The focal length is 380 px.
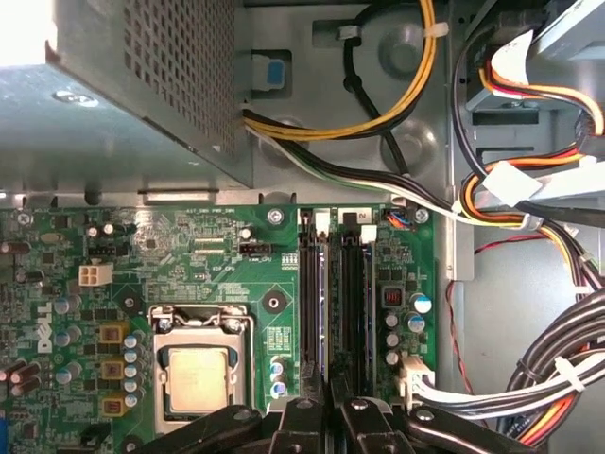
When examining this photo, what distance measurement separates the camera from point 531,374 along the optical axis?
5.46 inches

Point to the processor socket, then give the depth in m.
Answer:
(197,378), 0.185 m

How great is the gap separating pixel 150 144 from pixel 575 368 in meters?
0.155

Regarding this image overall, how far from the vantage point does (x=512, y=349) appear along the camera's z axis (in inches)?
7.84

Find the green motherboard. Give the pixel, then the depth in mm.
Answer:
(189, 256), 191 mm

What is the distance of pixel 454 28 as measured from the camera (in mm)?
189

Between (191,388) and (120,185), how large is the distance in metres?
0.104

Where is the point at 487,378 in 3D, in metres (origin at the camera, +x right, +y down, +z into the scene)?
(0.099, 0.078, 0.198)

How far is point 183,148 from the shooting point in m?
0.102

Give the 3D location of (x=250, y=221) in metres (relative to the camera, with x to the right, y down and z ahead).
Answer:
(-0.025, -0.005, 0.190)

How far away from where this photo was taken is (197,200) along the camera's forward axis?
19.5cm

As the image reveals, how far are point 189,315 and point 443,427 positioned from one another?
134 mm

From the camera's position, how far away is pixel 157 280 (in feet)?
0.628

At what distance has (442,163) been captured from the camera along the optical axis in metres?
0.195

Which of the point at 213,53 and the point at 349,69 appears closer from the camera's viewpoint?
the point at 213,53

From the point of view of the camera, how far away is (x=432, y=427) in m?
0.093

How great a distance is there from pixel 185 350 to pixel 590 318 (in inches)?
6.71

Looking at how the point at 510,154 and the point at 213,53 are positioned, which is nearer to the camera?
the point at 213,53

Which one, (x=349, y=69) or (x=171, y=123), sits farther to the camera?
(x=349, y=69)
